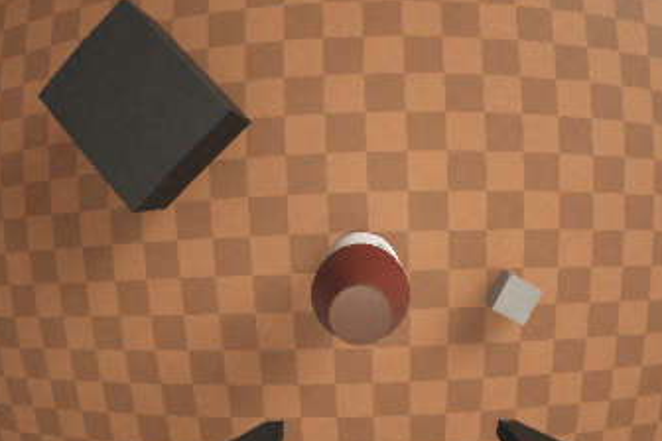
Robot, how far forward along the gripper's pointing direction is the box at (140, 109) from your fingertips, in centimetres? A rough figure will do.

20 centimetres forward.

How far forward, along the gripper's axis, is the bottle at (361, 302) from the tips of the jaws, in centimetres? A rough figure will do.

Estimated 10 centimetres.

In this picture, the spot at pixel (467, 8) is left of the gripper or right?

Right for the spot at pixel (467, 8).

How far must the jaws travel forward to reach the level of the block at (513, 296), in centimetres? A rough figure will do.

About 23 centimetres.

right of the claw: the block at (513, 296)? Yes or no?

Yes

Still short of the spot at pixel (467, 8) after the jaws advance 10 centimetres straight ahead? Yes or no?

Yes

